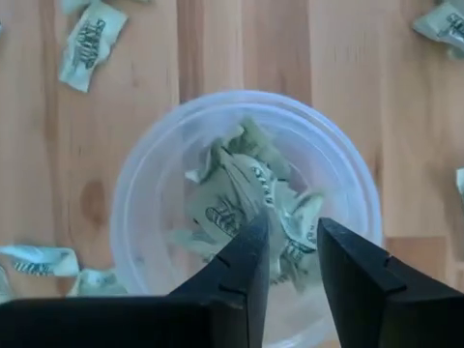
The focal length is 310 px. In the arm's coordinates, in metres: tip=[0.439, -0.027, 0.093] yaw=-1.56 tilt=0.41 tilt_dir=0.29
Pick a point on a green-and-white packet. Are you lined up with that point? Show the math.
Green-and-white packet: pixel (93, 37)
Going straight down, the gripper lands at: (302, 208)
Offset right in the picture ≈ -0.140 m
Offset up in the picture ≈ 0.116 m
Picture right, in the arm's axes = (cos(yaw), sin(yaw)) = (cos(-1.56), sin(-1.56)) = (0.011, -1.000)
Picture up, in the arm's axes = (-sin(yaw), cos(yaw)) = (1.000, 0.011)
Move = offset right × picture right + offset up × picture up = -0.140 × (0.011, -1.000) + 0.116 × (1.000, 0.011) = (0.114, 0.141) m
New position = tip + move = (0.439, -0.027) + (0.114, 0.141) = (0.553, 0.114) m
Length of the move = √(0.114² + 0.141²) = 0.181 m
Lined up (within 0.02 m)? 0.181 ≥ 0.02, so no
